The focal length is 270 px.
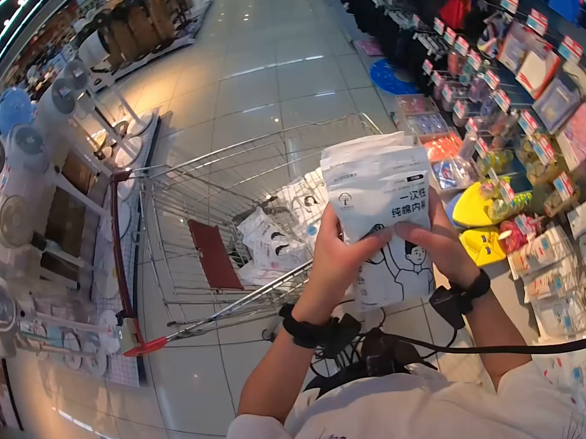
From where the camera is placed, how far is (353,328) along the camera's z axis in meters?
0.33

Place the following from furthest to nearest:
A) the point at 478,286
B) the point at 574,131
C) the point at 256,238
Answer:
the point at 256,238, the point at 574,131, the point at 478,286

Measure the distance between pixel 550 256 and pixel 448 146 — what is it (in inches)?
38.71

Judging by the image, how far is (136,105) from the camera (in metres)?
2.43

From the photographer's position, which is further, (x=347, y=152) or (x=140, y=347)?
(x=140, y=347)

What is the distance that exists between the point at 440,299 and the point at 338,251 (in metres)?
0.15

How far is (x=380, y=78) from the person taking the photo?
181.6 centimetres

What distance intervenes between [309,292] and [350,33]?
2.65 meters

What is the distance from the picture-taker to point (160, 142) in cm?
204.8

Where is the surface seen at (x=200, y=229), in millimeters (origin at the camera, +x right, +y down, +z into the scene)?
(-335, 36, 917)

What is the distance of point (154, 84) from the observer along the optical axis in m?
2.44

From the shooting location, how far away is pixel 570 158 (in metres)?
0.47

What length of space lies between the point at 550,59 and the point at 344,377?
3.872 feet

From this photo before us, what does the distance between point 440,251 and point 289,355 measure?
23.6cm

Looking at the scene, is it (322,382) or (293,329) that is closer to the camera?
(293,329)

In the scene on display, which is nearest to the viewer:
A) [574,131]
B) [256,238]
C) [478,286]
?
[478,286]

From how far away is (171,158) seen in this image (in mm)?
1924

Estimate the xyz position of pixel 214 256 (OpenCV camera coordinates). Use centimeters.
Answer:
(-27.0, 12.5, 87.6)

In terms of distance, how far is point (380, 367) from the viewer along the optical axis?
41.1 centimetres

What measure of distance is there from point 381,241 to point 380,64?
85.09 inches

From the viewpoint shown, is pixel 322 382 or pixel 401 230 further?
pixel 322 382

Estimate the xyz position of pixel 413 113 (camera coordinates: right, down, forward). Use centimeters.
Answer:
(76.5, -70.3, 150.7)

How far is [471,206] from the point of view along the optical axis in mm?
1131
